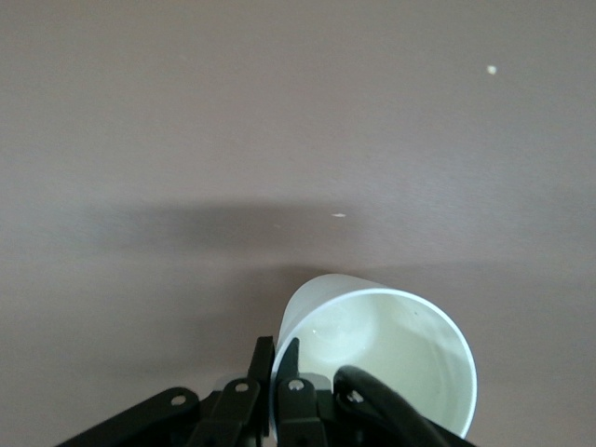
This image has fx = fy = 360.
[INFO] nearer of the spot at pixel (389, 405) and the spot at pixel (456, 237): The spot at pixel (389, 405)
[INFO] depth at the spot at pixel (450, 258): 21.9 cm
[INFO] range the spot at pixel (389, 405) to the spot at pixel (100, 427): 8.1 cm
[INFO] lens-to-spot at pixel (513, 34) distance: 21.3 cm
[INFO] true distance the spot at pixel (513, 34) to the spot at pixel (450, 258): 13.9 cm
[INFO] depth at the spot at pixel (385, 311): 19.6 cm
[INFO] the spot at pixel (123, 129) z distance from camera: 23.3 cm
